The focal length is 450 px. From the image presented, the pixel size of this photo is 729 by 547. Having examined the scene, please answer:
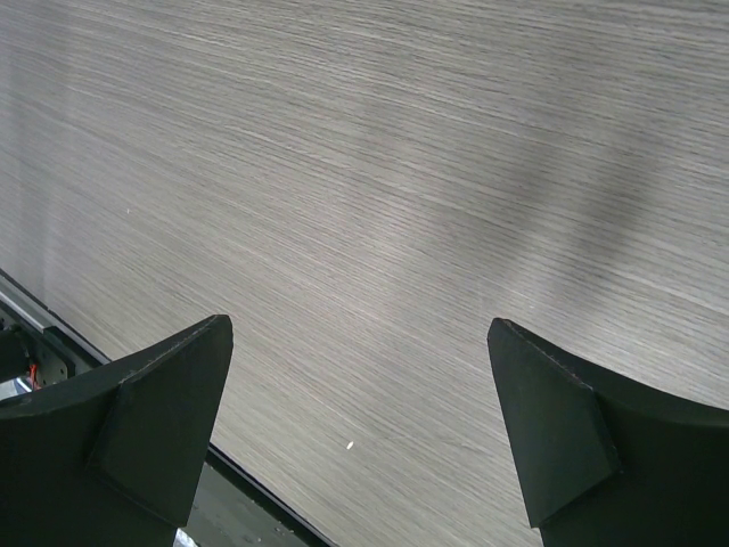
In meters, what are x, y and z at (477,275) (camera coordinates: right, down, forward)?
(0.063, 0.001, 0.251)

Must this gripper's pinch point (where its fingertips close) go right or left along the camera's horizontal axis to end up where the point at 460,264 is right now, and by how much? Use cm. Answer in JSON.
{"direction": "right", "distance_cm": 5.7}

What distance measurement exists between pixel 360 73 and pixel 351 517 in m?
0.32

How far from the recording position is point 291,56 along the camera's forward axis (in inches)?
11.18

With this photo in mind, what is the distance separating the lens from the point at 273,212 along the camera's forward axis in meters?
0.32

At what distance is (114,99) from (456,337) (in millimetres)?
351

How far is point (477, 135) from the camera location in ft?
0.77

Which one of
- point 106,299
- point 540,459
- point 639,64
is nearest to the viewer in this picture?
point 540,459

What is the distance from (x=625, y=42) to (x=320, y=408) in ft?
0.94

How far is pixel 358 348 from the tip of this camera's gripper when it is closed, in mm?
159

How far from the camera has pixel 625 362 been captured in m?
0.22

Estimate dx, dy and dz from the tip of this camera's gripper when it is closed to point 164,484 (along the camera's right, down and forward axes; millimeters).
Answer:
(-43, 30, -49)

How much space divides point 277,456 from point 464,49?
1.075ft

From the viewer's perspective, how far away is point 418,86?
0.25 meters

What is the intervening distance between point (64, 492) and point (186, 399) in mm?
44

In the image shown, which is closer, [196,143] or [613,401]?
[613,401]

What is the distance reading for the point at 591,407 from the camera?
0.268 feet

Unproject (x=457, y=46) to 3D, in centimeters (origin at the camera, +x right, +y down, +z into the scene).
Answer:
(4.8, -11.8, 23.2)

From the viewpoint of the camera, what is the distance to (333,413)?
1.078 ft

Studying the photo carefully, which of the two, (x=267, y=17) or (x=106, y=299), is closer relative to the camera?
(x=267, y=17)

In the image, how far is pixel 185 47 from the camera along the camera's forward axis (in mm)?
329

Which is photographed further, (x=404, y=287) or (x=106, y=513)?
(x=404, y=287)

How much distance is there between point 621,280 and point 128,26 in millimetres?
401

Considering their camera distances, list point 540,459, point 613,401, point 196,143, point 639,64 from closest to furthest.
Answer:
point 613,401 → point 540,459 → point 639,64 → point 196,143

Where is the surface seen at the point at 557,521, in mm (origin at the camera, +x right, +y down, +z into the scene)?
(42, 54, 96)

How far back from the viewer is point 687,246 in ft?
0.65

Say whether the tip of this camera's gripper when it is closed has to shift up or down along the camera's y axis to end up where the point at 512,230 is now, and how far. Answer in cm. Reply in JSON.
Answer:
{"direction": "up", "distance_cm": 4.0}
